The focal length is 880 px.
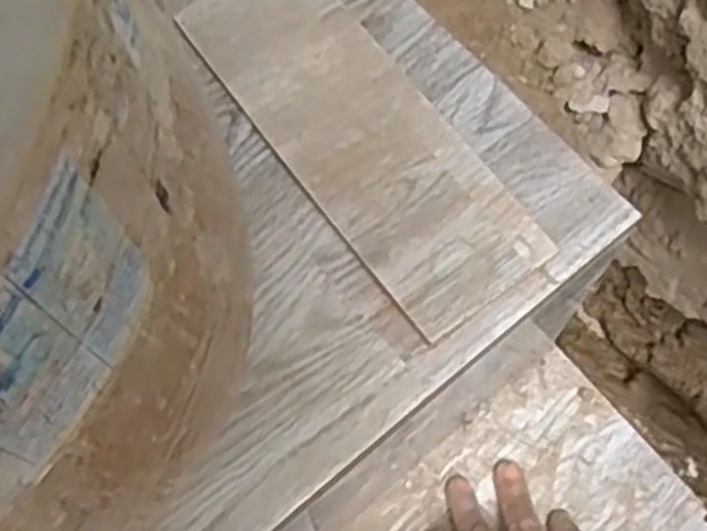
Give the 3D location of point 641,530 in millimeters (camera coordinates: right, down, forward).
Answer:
(169, 156, 505)

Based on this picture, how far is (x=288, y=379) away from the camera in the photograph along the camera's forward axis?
0.34 meters

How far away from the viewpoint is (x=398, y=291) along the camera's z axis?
349 mm

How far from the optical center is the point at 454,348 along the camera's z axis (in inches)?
13.53

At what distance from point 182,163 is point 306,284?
0.459ft

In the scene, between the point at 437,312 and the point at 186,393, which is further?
the point at 437,312

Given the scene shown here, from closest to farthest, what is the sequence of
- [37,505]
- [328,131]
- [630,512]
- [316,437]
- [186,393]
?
[37,505] → [186,393] → [316,437] → [328,131] → [630,512]

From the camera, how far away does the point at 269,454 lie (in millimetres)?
333

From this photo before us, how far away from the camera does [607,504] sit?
20.11 inches

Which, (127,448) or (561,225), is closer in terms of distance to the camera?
(127,448)

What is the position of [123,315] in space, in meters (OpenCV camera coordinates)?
(-0.051, 0.011, 0.198)

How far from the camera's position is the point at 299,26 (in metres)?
0.40

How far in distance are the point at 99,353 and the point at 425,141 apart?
0.692 feet

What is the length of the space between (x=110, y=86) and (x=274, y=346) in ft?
0.61

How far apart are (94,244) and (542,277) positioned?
0.22 m

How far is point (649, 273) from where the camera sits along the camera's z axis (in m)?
0.57

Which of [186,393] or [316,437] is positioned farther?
[316,437]

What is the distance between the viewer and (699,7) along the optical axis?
1.105ft

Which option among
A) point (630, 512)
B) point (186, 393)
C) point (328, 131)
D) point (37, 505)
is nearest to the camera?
point (37, 505)

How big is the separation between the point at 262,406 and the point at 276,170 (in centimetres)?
10.2

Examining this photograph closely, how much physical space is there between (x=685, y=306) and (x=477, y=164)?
268 mm

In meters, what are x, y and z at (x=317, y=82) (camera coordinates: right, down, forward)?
(-0.015, -0.079, 0.387)

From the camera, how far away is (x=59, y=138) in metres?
0.15
